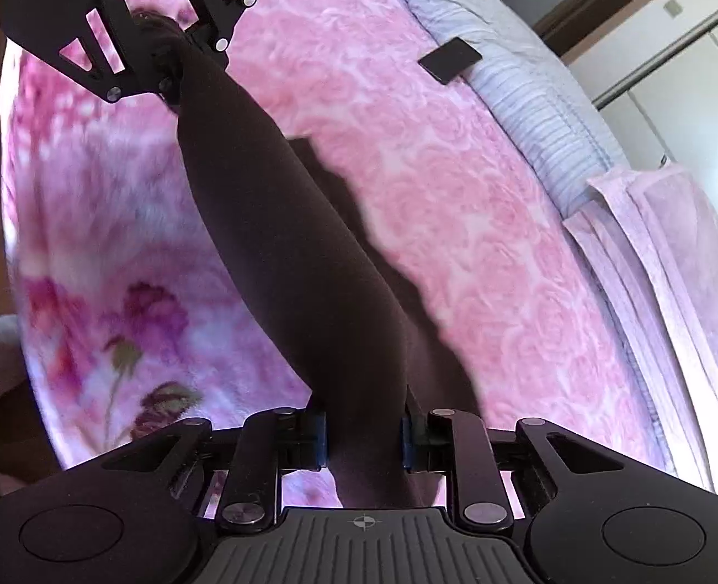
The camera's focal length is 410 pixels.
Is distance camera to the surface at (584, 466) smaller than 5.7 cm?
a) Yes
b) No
b)
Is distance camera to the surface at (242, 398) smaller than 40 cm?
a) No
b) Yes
b)
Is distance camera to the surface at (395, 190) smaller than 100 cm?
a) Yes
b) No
a)
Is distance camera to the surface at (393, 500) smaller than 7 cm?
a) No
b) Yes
a)
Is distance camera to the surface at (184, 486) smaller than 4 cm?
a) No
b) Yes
a)
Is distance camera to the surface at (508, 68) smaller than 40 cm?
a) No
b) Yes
a)
